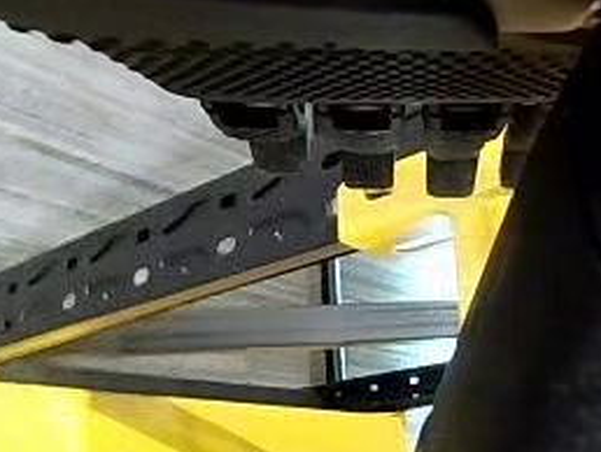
The distance from the camera to pixel 129,168 exceeds that to pixel 485,287 by 71 cm.
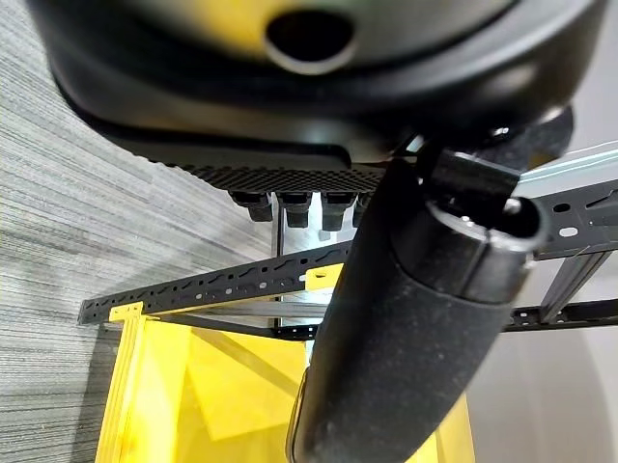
The distance from the camera to pixel 72,134 exceeds that to pixel 236,181 by 48 cm.
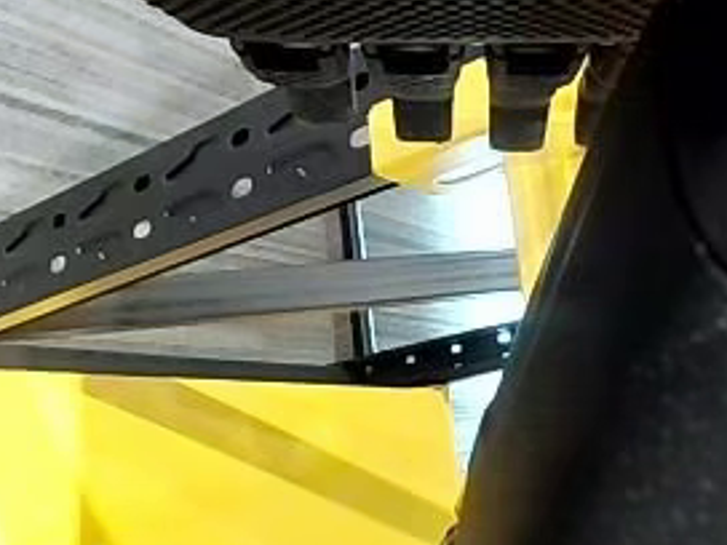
The distance from the camera to pixel 124,271 exceeds that to pixel 554,12 by 27 cm.
